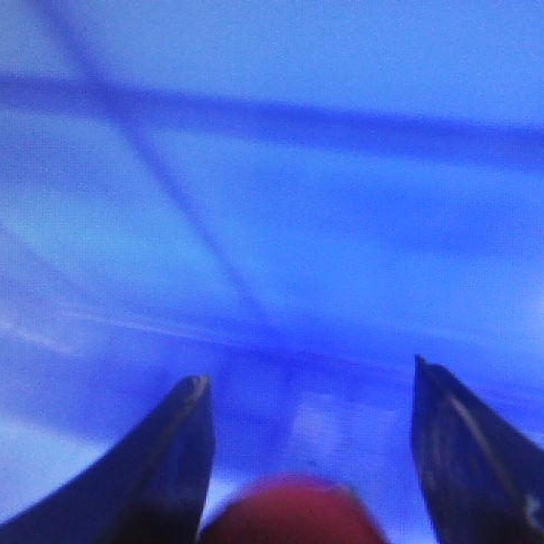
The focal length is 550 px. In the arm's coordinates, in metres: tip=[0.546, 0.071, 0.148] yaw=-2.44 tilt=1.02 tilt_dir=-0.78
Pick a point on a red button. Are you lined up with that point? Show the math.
Red button: pixel (291, 512)
Going straight down, the gripper lands at: (340, 484)
Error right in the image ≈ -0.005 m
Error up in the image ≈ -0.018 m
Image right, in the arm's axes = (cos(yaw), sin(yaw)) = (cos(-2.44), sin(-2.44)) = (-0.764, -0.645)
Image up, in the arm's axes = (-sin(yaw), cos(yaw)) = (0.645, -0.764)
Move = error right * image right + error up * image up = -0.005 * (-0.764, -0.645) + (-0.018) * (0.645, -0.764) = (-0.008, 0.017) m
Goal = tip + move = (0.546, 0.071) + (-0.008, 0.017) = (0.538, 0.088) m
Length of the move = sqrt((-0.008)^2 + 0.017^2) = 0.019 m
Lined up (within 0.02 m)? 0.019 < 0.02, so yes
